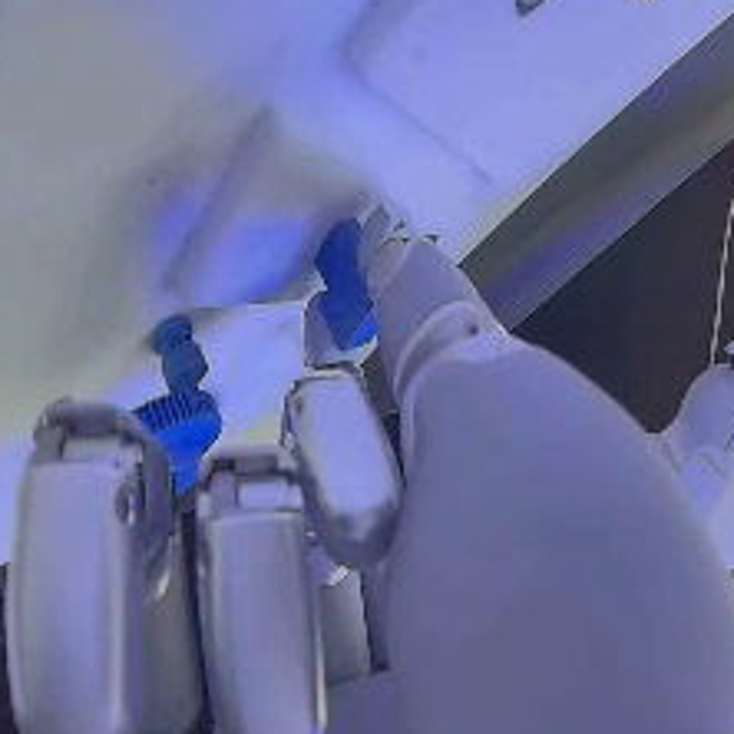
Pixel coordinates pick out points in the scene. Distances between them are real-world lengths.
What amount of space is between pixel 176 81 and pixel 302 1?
0.025 metres

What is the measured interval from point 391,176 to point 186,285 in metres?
0.065

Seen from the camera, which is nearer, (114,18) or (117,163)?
(114,18)

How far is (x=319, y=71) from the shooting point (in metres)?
0.088

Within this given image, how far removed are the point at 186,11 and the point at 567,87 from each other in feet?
0.426

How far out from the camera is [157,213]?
9.4 cm

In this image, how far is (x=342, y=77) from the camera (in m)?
0.093

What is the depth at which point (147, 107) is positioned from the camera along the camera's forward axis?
0.072 m

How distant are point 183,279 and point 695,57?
0.251 meters

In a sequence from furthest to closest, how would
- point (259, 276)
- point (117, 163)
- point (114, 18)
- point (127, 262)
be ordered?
point (259, 276) → point (127, 262) → point (117, 163) → point (114, 18)

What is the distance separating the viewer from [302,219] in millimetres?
123

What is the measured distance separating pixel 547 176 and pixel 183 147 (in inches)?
7.12

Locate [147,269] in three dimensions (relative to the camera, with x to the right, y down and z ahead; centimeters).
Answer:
(-5.6, -2.0, 10.6)

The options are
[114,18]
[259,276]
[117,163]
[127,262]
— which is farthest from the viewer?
[259,276]

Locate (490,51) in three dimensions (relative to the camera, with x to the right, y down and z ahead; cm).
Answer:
(3.0, -6.6, 10.1)

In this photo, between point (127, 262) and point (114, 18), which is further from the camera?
point (127, 262)

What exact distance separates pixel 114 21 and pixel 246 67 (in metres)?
0.028

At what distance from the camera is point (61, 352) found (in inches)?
4.16

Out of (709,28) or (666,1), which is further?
(709,28)

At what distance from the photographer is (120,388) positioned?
0.456 feet

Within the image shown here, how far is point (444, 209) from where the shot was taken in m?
0.172

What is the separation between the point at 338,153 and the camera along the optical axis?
0.112 meters

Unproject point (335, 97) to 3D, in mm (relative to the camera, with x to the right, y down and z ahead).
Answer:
(-8, -50, 97)
